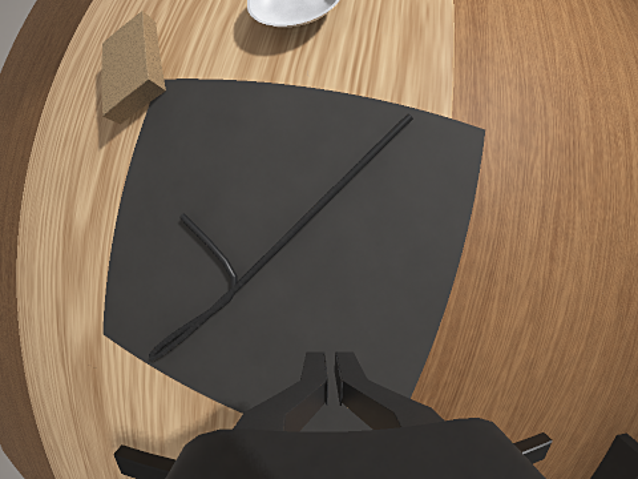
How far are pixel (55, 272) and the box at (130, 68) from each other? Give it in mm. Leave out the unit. 310
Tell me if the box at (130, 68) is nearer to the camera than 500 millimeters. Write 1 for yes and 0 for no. 1
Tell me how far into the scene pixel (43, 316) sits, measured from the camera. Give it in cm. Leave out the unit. 32.5
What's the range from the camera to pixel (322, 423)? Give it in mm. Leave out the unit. 244
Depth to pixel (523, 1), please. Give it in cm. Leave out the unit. 81.9
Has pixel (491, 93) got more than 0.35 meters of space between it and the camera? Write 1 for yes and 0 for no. 1
